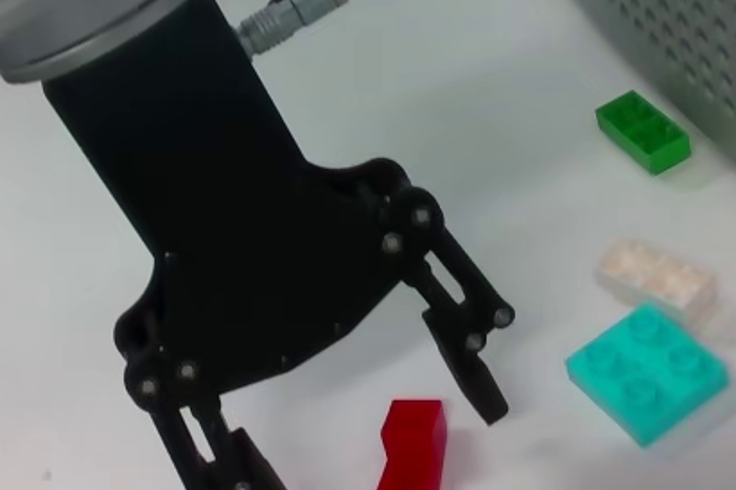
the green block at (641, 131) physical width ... 0.018 m.
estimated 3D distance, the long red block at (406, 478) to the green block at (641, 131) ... 0.144 m.
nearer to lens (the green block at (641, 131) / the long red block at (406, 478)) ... The long red block.
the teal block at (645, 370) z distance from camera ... 0.307 m.
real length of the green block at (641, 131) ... 0.032 m.
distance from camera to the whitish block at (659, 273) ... 0.329 m.
